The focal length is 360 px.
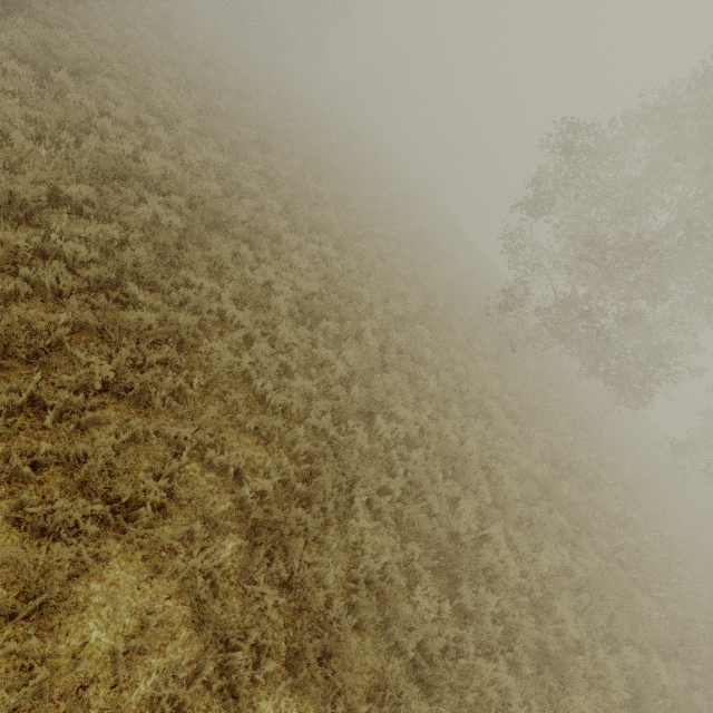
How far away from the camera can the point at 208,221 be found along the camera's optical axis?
8.20m

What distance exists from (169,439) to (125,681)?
7.82 feet

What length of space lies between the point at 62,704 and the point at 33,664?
39cm

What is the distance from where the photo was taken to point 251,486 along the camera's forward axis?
4863 millimetres

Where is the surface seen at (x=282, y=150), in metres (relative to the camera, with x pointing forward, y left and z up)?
(16.06, 3.34, 9.26)

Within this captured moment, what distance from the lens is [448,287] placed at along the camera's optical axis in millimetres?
18109

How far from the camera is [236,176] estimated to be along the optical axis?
11188 mm

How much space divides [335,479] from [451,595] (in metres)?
2.74

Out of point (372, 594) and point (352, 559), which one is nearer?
point (372, 594)

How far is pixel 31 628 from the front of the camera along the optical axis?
300 cm

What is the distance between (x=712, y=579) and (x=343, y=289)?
1697 centimetres

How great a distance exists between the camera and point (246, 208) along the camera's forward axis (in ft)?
32.1

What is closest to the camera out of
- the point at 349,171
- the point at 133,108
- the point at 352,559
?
the point at 352,559

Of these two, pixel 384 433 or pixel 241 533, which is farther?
pixel 384 433

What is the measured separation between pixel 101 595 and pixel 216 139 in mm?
13082

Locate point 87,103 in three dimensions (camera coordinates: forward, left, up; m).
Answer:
(8.30, 6.26, 5.90)

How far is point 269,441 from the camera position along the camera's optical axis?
5.71m

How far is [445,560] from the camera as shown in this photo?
5.83 metres

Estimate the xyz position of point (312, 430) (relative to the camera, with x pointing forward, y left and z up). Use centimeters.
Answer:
(642, 79, -133)

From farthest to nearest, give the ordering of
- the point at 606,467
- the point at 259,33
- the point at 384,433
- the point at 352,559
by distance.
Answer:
the point at 259,33, the point at 606,467, the point at 384,433, the point at 352,559

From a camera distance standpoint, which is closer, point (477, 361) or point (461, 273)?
point (477, 361)
